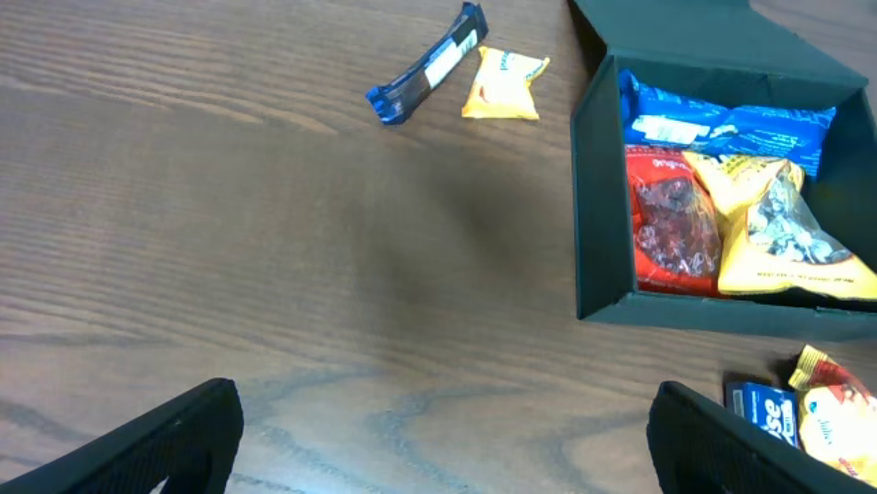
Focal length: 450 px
What's the remaining forward stroke to the yellow bag at (500, 98)? (Unit: cm) Answer: Around 31.1 cm
Give the straight-line distance between the yellow-orange peanut packet at (836, 400) and the tool tip. (Unit: cm) Answer: Around 33.7 cm
sideways offset the dark blue snack packet at (393, 98) vs gripper
(Unit: cm) Answer: Left: 3.8 cm
fingertips to the red bag at (677, 242) under 20 cm? (yes/no) Answer: No
The yellow bag at (500, 98) - right of the hand or not? (yes/no) Answer: Yes
What forward advance puts the fingertips level with the dark blue snack packet at (393, 98)? (Unit: cm) Answer: Around 29.9 cm
From the wrist camera's point of view, how high or low is the yellow bag at (500, 98) relative to the gripper's aim? (Unit: cm) Answer: Up: 2.2 cm
